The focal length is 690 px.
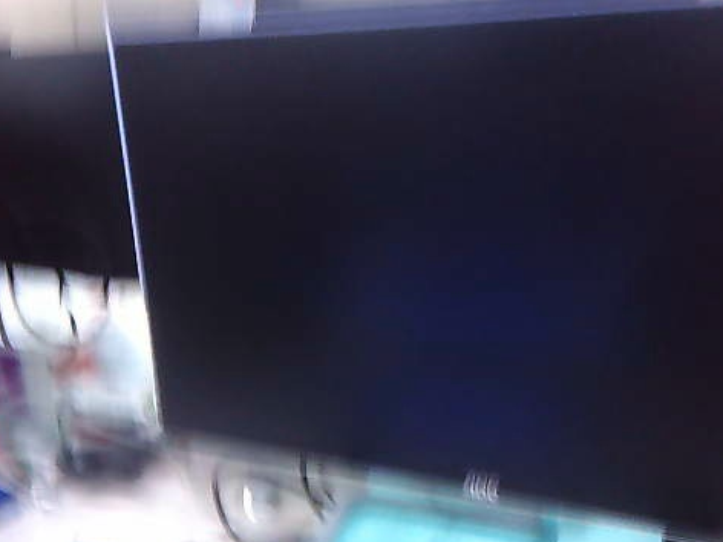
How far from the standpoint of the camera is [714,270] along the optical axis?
384 millimetres

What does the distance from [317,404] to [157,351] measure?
13.9 cm

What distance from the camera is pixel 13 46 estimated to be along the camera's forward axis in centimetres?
84.6

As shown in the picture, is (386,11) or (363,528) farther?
(363,528)

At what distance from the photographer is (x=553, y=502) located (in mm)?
464

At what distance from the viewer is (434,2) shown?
39.8 centimetres

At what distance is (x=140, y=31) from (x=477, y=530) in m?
0.458

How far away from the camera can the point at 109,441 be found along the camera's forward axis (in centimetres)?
85.1

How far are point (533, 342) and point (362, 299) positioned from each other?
4.53 inches

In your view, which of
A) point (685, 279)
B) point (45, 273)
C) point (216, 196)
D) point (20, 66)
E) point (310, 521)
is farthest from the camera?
point (45, 273)

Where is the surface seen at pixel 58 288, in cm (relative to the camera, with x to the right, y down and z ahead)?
(-40.5, 2.4, 93.6)

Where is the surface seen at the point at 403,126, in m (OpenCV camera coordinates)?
(0.025, -0.087, 0.421)

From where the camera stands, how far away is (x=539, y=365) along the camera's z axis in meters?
0.437

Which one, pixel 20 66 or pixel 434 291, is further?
pixel 20 66

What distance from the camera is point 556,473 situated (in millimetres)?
456

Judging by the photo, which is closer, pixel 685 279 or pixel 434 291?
pixel 685 279

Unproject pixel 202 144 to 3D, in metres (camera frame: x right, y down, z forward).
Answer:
(-0.107, -0.085, 0.475)

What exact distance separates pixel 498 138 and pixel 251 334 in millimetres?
228

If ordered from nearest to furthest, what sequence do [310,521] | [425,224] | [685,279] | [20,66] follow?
[685,279] → [425,224] → [310,521] → [20,66]

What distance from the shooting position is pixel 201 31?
45.3 cm

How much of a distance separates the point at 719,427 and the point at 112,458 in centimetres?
67.2

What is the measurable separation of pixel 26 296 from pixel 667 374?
838 millimetres

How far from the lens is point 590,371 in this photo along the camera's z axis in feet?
1.398
